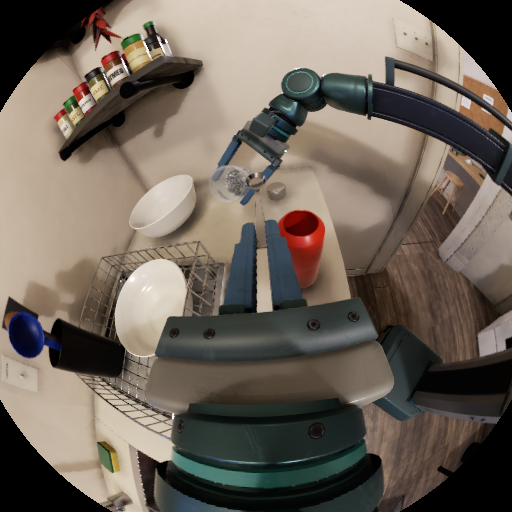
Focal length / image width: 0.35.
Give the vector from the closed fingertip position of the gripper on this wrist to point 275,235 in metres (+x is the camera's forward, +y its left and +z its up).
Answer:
(-0.034, -0.010, -0.010)

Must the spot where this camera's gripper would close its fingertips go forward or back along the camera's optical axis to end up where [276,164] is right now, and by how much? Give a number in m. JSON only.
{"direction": "forward", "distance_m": 0.108}

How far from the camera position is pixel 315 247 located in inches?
8.66

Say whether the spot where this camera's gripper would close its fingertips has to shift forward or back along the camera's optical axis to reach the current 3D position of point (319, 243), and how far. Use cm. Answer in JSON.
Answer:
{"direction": "forward", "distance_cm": 5.3}

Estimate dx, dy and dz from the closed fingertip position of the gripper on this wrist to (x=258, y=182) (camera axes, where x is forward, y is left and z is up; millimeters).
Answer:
(62, 1, 75)

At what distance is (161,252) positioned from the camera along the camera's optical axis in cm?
47.5

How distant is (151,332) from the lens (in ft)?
1.004

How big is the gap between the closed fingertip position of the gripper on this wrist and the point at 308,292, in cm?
20.8

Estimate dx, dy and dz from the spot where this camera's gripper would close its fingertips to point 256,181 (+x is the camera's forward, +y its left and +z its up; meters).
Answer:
(0.064, 0.004, 0.078)

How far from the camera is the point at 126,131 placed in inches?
15.69

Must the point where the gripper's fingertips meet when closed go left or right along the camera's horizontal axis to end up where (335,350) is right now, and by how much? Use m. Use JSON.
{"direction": "right", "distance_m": 0.021}

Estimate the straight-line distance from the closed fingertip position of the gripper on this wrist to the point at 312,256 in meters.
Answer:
0.104

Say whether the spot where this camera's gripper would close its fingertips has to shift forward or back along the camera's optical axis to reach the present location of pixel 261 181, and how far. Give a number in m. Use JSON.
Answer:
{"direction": "forward", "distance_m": 0.061}

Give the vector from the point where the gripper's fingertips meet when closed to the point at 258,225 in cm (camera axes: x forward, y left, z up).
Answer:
(1.0, 0.2, 0.5)

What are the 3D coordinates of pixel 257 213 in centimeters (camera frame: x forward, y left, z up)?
(18.8, -0.2, 4.6)

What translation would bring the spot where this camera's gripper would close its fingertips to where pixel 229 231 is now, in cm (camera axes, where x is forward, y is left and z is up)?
(28.8, 7.3, 3.8)

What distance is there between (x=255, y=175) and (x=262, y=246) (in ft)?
0.429

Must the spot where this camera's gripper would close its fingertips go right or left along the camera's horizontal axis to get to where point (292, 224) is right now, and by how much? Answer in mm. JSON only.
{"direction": "right", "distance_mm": 53}
